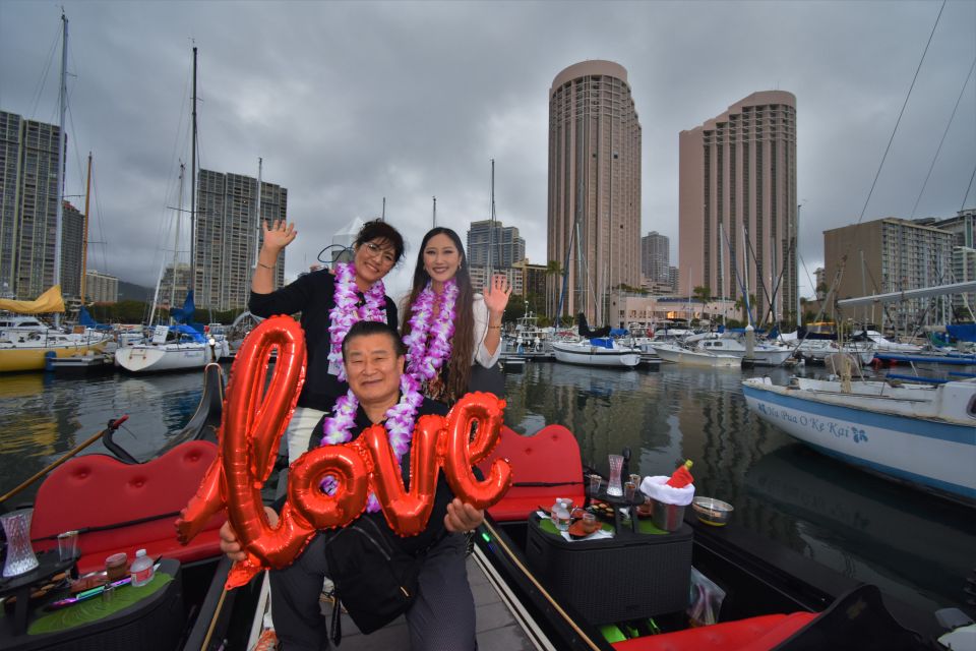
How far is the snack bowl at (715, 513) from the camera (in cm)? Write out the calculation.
Edges: (691, 504), (730, 516)
True span ≈ 32.3 cm
Span in pixels = √((730 - 691)² + (516 - 504)²) = 41 px
Focal length ≈ 380 px
Distance = focal length × true span / span in pixels = 380 × 32.3 / 41 = 299.4 cm
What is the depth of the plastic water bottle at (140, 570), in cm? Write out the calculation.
Edges: (141, 548), (143, 586)
True span ≈ 20.9 cm
Span in pixels = √((143 - 141)² + (586 - 548)²) = 38 px
Distance = focal length × true span / span in pixels = 380 × 20.9 / 38 = 209.0 cm
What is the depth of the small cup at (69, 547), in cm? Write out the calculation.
Edges: (68, 531), (68, 560)
True span ≈ 15.7 cm
Span in pixels = 560 - 531 = 29 px
Distance = focal length × true span / span in pixels = 380 × 15.7 / 29 = 205.7 cm
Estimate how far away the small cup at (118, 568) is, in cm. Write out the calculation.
Edges: (117, 553), (117, 580)
True span ≈ 15.3 cm
Span in pixels = 580 - 553 = 27 px
Distance = focal length × true span / span in pixels = 380 × 15.3 / 27 = 215.3 cm
